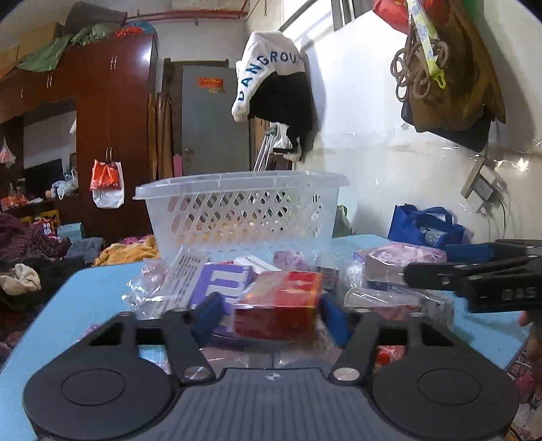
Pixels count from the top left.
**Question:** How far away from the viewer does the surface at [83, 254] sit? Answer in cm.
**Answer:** 113.0

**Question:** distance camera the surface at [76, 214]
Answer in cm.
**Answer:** 199.9

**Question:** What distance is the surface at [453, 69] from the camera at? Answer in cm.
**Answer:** 30.8

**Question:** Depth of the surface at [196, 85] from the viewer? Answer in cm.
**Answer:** 234.6

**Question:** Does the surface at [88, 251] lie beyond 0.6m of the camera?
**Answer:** Yes

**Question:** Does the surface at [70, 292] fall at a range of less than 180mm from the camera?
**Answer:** No

